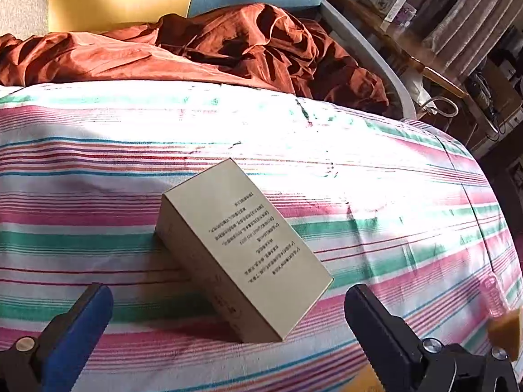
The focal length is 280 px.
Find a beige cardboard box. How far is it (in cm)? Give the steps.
Location: (242, 248)
Endpoints: (183, 182), (298, 323)
Size in the image = sqrt((298 - 183)**2 + (323 - 182)**2) = 182 px
Real size ~ 9.5 cm
Depth = focal length * real size / size in the image = 280 * 9.5 / 182 = 14.6 cm
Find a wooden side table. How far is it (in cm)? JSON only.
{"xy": [402, 31], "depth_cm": 78.1}
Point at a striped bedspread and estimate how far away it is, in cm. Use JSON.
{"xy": [48, 226], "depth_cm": 15.7}
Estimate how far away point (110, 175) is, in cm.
18.9
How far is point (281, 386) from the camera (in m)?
0.154
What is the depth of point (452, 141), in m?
0.443
